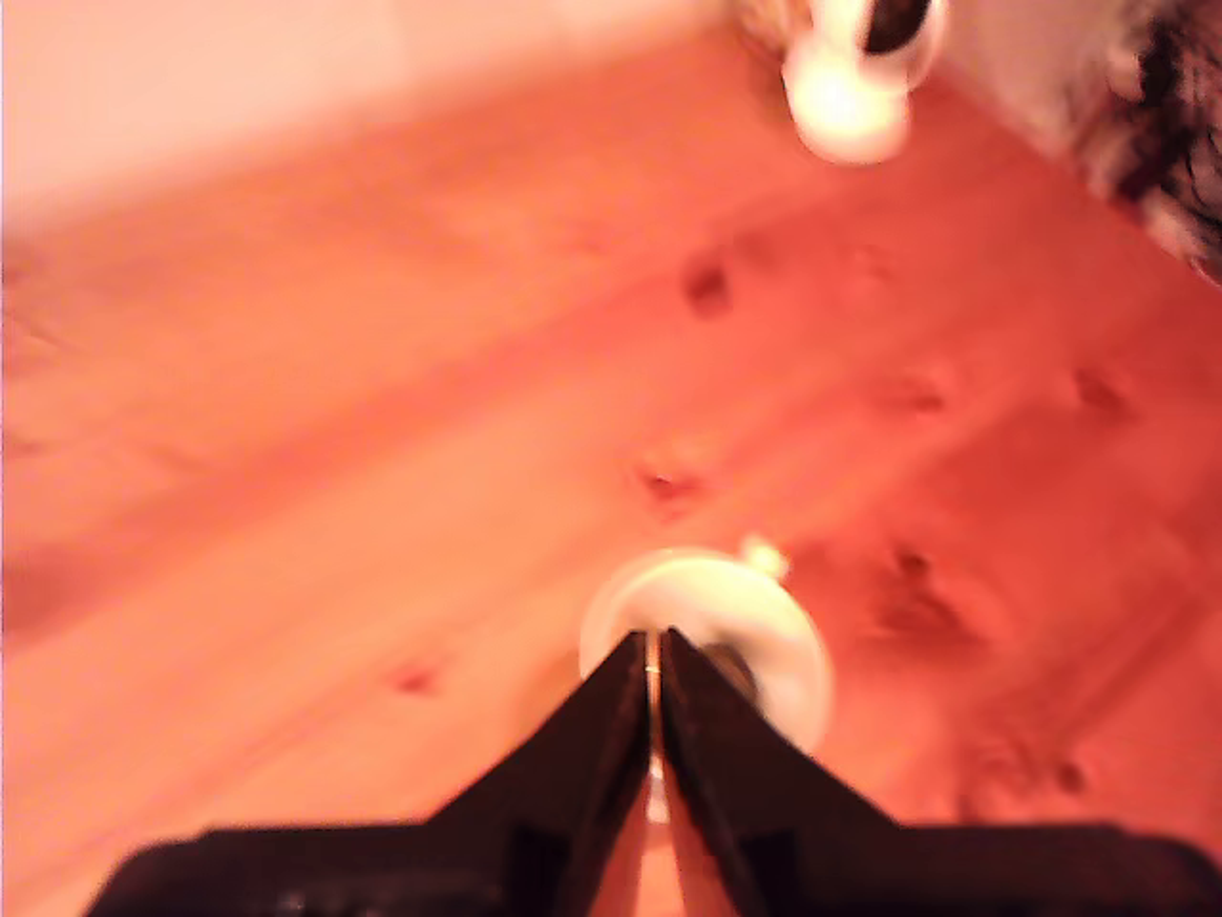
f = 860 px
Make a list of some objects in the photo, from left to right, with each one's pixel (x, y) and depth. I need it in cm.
- white object: [711, 597]; 33.1 cm
- white object: [848, 104]; 56.5 cm

